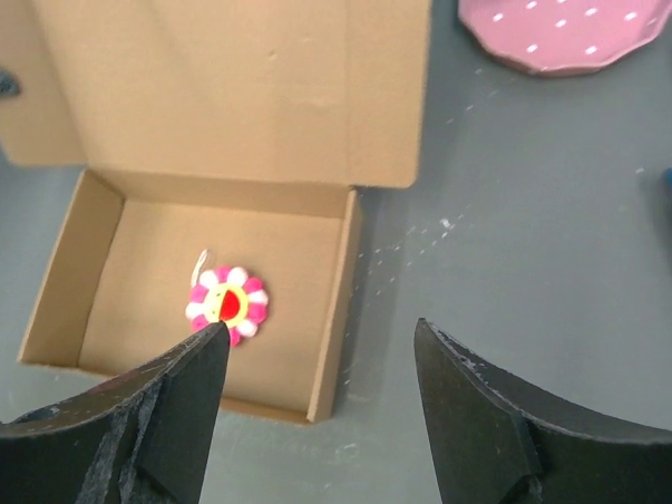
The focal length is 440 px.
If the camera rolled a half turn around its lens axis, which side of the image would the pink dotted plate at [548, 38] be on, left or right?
left

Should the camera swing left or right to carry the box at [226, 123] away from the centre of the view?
right

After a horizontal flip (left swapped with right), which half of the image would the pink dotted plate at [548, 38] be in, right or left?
left

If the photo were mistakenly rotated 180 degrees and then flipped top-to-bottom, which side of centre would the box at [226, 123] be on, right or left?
right

